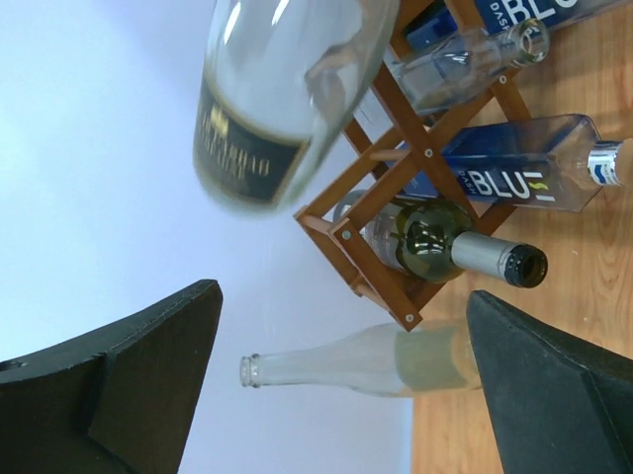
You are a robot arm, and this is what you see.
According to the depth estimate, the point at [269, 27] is 18.7cm from the camera.
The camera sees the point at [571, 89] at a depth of 41.1cm.
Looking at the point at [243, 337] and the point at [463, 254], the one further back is the point at [243, 337].
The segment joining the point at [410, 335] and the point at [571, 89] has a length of 30.2cm.
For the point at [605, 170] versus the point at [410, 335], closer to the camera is the point at [605, 170].
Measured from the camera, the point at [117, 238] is 57.1cm away.
